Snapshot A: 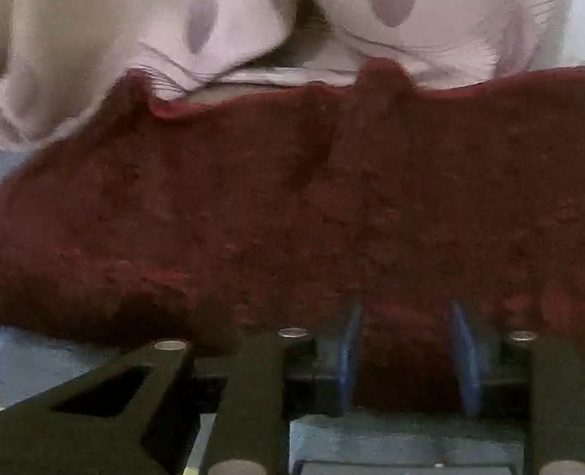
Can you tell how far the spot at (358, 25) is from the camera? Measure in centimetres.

49.3 cm

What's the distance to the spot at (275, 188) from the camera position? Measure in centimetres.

29.6 cm

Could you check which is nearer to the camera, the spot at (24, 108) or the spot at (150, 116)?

the spot at (150, 116)

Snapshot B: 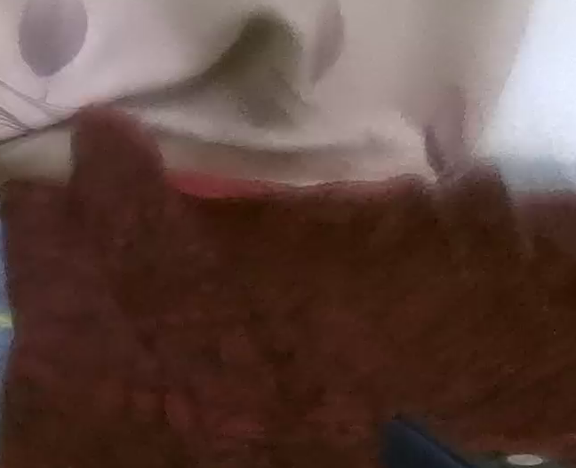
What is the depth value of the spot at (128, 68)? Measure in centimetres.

46.3 cm

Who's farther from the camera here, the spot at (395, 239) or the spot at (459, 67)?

the spot at (459, 67)

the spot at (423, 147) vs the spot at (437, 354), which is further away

the spot at (423, 147)

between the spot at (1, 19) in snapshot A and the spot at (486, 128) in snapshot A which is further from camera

the spot at (1, 19) in snapshot A

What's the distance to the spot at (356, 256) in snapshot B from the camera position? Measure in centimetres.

32.6 cm

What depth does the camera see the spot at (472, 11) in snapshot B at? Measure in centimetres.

52.2 cm

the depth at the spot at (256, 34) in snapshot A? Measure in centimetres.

54.4 cm

